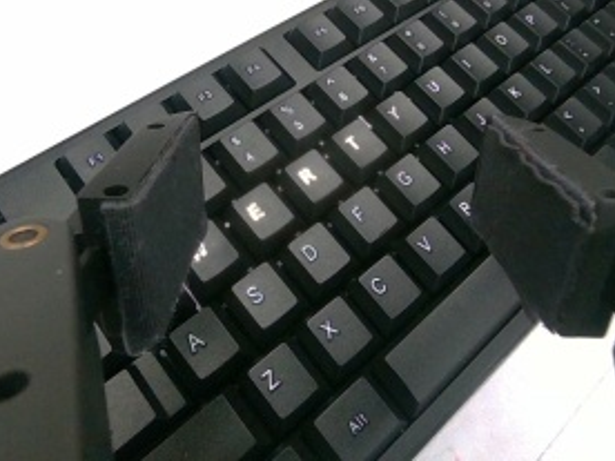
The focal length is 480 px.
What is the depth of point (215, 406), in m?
0.114
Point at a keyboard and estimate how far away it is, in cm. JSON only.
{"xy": [544, 25], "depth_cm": 18.4}
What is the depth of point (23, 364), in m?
0.054
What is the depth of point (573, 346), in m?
0.149
